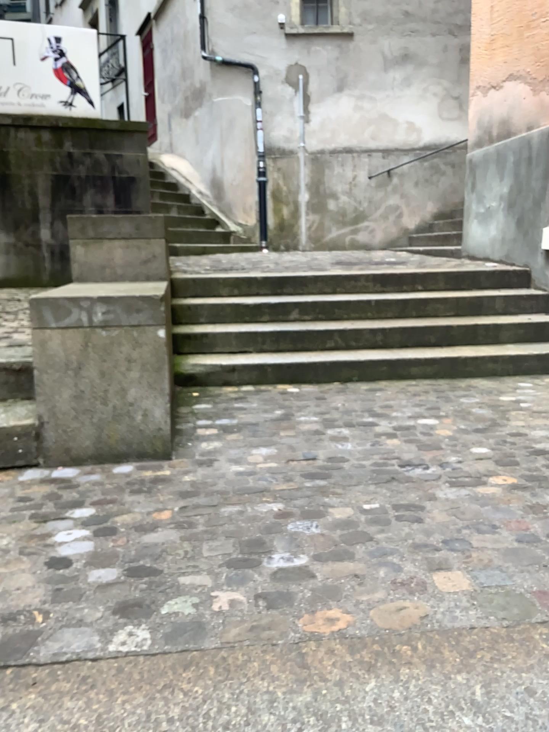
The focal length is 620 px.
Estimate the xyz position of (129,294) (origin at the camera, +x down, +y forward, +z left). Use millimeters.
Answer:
(-240, 2332, 548)

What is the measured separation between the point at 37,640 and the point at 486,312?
12.3 ft

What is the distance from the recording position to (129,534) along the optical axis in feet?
5.94

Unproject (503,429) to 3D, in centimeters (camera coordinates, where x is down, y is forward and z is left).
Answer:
(32, 276, -103)

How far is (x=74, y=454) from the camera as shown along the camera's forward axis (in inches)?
94.4

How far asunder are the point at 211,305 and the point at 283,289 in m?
0.58

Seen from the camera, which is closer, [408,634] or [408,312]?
[408,634]

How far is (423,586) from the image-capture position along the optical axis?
1.52m

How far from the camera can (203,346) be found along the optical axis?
394cm

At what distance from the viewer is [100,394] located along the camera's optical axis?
2377 mm

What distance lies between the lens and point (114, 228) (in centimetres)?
324

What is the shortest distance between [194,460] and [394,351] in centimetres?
196

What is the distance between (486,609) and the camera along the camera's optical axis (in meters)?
1.43

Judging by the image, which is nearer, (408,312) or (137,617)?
(137,617)

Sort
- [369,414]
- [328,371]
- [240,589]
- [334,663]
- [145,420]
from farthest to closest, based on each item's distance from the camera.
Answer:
[328,371] > [369,414] > [145,420] > [240,589] > [334,663]

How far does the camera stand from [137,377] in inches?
94.2

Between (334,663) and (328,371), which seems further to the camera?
(328,371)

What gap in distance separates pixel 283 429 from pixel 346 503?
2.79ft

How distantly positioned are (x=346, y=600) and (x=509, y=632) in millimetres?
363

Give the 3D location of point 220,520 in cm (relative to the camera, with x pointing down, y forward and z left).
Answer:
(50, 190, 16)

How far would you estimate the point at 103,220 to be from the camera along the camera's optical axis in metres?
3.25

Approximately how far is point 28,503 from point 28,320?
70cm

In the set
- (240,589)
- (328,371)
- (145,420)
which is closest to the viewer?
(240,589)
